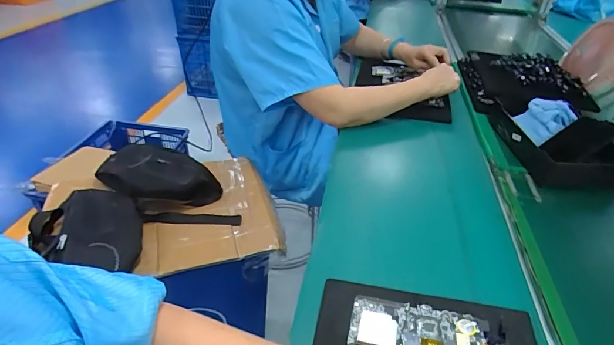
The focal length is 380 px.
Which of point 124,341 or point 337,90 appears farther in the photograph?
point 337,90

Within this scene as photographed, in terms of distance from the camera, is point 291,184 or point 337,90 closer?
point 337,90

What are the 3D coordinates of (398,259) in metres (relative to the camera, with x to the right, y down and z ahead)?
(0.170, 0.162, 0.697)

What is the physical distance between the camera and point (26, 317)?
0.764 ft

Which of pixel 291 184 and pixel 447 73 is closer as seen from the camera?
pixel 447 73

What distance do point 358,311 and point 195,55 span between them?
2366 mm

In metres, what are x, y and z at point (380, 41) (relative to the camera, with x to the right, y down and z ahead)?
(0.224, -0.397, 1.150)

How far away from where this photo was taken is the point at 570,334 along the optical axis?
415 millimetres

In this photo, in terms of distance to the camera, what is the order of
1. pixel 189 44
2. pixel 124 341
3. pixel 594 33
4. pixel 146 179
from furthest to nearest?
pixel 189 44, pixel 594 33, pixel 146 179, pixel 124 341

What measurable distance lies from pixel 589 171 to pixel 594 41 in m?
0.483

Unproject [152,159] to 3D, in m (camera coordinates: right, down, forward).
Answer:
(-0.344, -0.028, 0.865)

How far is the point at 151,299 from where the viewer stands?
353mm

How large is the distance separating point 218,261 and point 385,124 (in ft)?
1.533

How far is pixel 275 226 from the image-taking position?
784mm

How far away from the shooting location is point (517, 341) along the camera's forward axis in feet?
1.354

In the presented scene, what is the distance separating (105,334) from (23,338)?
2.60 inches

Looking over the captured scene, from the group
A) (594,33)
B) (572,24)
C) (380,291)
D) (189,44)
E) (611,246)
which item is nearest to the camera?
(380,291)

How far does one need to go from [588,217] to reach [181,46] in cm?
229.2

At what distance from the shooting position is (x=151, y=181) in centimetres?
82.2

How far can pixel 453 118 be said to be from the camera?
860mm

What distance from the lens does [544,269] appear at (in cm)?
48.3

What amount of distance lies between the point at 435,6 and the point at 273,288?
1.326 metres

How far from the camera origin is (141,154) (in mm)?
868
